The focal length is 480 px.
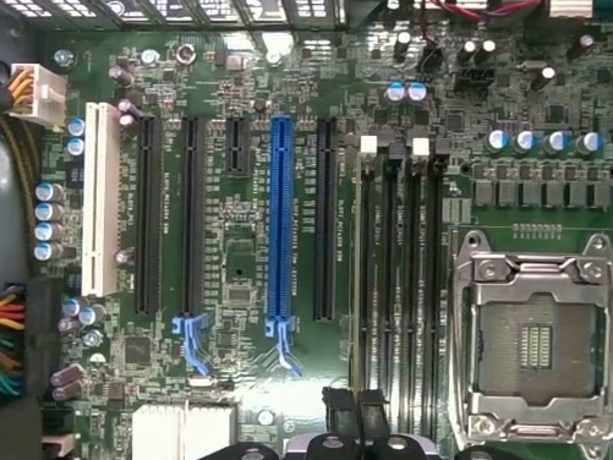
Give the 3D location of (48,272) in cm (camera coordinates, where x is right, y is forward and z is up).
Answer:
(-12.1, 23.2, -2.0)

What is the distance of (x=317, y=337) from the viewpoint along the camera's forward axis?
22.2cm

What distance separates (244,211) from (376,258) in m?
0.065

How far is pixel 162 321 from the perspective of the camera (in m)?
0.229

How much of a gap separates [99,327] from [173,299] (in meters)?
0.038

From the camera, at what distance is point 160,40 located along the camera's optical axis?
22.8 centimetres

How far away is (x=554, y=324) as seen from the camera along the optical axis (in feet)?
0.688

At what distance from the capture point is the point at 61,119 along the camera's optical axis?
0.751ft

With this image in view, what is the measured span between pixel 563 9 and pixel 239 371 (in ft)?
0.679

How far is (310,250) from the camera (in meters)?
0.222

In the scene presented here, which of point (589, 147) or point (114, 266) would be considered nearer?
point (589, 147)

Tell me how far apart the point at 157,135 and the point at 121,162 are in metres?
0.021

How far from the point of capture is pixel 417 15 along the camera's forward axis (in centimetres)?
21.3

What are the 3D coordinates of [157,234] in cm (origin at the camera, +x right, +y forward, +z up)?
(-6.9, 22.6, -0.2)

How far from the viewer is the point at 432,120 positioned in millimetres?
217

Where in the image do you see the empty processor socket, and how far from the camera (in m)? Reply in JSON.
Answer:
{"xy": [536, 344], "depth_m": 0.211}

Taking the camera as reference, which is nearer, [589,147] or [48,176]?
[589,147]
